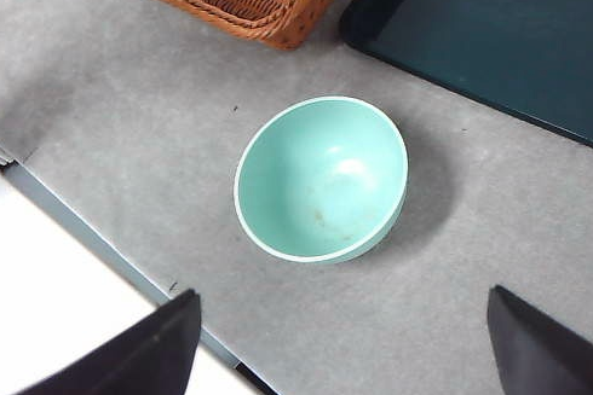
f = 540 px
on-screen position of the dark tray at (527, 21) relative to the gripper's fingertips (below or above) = Above
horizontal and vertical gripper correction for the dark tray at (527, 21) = Right 14.1 cm, up 3.0 cm
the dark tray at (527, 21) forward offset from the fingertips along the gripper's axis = 33.3 cm
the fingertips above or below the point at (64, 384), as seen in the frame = Above
